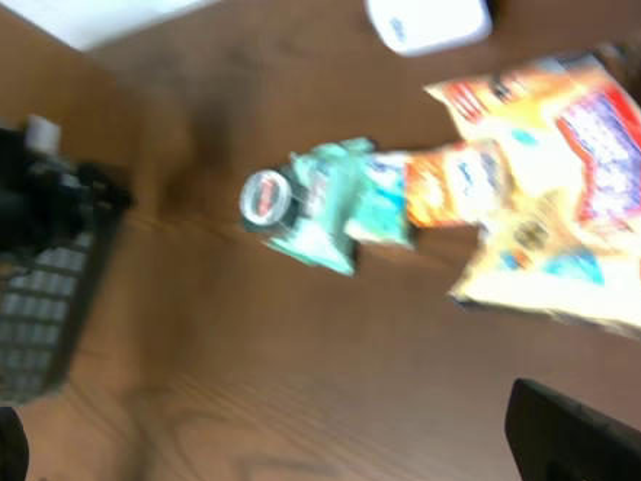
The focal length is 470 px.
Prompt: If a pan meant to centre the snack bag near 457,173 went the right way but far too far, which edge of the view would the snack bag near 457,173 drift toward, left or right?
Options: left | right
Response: left

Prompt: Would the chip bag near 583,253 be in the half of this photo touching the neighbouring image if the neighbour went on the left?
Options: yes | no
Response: no

